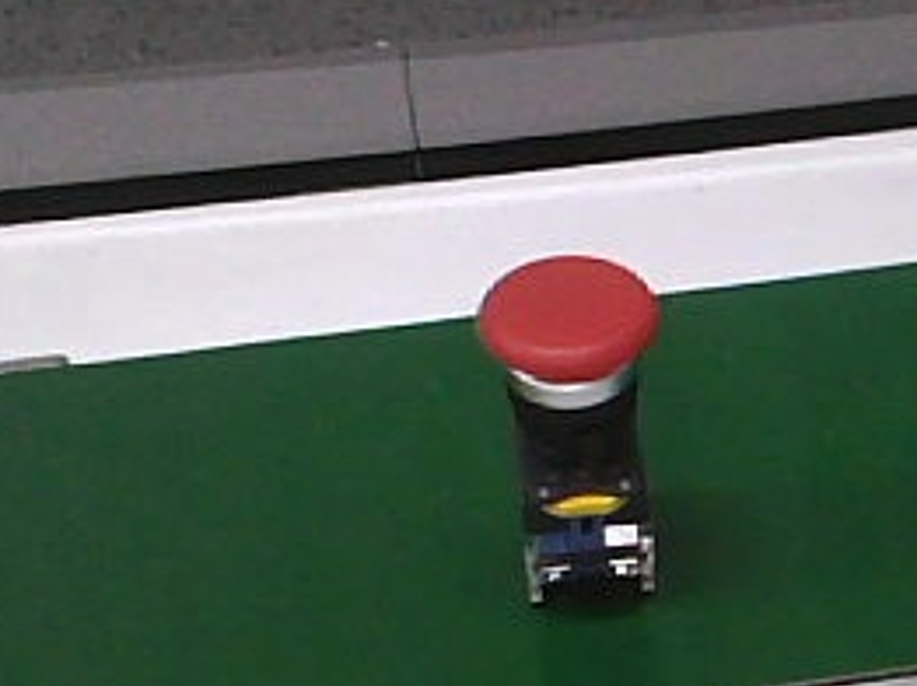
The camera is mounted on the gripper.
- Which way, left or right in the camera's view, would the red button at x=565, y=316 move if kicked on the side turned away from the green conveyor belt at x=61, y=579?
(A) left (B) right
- (A) left
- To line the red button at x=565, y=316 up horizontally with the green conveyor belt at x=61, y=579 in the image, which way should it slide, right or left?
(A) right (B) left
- (B) left
